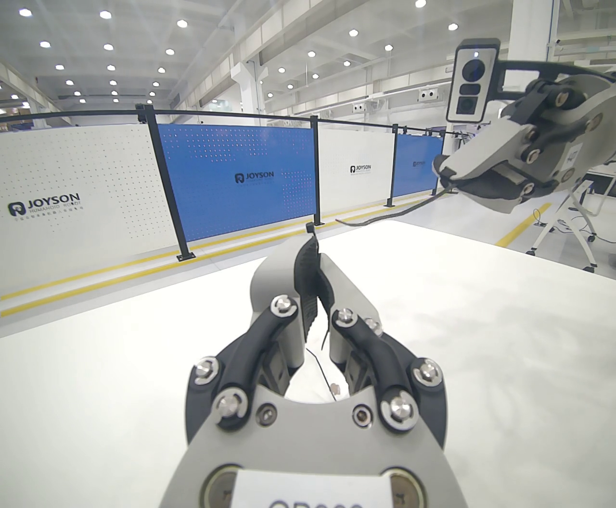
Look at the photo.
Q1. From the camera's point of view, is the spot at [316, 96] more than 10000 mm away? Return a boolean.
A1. False

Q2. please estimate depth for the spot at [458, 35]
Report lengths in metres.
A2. 3.843 m.

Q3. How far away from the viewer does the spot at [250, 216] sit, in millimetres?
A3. 2218 mm.

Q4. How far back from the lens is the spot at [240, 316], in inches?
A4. 13.7 in.

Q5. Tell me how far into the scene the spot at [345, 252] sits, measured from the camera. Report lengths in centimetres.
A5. 54.5 cm.

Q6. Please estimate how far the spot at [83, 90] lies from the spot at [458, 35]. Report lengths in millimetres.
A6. 7826 mm.

